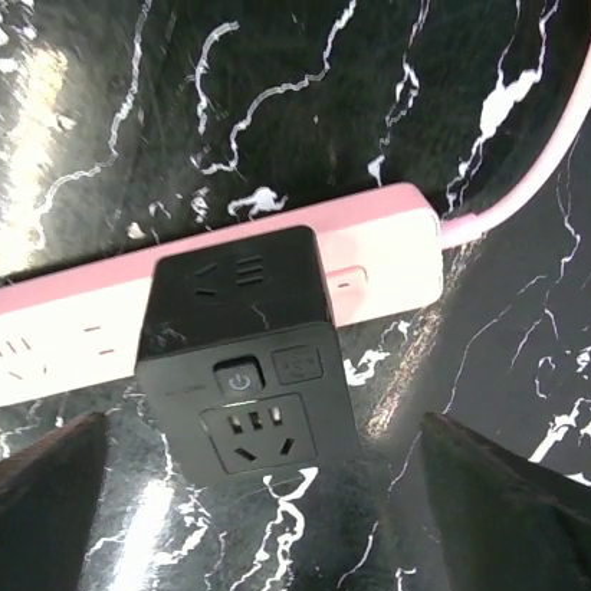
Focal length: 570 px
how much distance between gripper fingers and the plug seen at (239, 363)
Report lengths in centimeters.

1.9 cm.

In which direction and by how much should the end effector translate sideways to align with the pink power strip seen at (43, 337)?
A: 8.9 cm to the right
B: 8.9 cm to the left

B

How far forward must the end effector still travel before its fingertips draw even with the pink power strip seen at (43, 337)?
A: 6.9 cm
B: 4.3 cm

A

